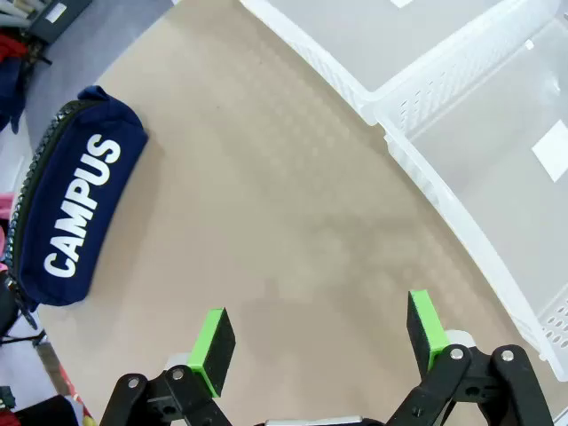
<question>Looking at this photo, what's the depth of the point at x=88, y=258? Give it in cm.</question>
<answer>From the viewpoint of this photo, the point at x=88, y=258 is 28.9 cm away.</answer>
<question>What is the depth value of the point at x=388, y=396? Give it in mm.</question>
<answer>The range from the camera to the point at x=388, y=396 is 222 mm.</answer>
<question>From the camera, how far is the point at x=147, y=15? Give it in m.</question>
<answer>The range from the camera to the point at x=147, y=15 is 1.534 m.</answer>
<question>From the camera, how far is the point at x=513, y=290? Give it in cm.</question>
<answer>Relative to the camera, the point at x=513, y=290 sits at a depth of 14.5 cm.</answer>
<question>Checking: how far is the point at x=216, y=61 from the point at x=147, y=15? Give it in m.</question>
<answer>Measured point to point, the point at x=216, y=61 and the point at x=147, y=15 are 1.802 m apart.</answer>
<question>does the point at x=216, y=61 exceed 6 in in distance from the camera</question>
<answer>yes</answer>
